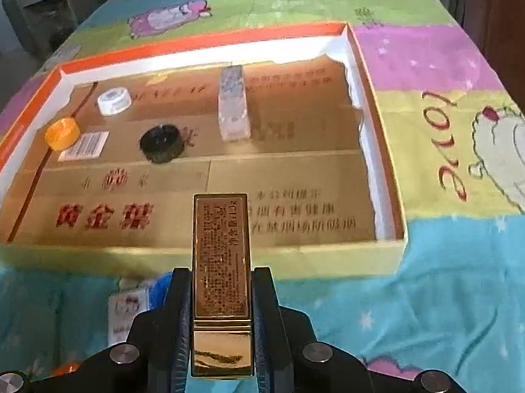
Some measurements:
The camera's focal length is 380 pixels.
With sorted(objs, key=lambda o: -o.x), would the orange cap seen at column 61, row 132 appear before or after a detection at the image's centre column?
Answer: After.
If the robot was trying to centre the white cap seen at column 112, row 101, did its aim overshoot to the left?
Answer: No.
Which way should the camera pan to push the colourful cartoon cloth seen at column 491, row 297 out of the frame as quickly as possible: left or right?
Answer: Left.
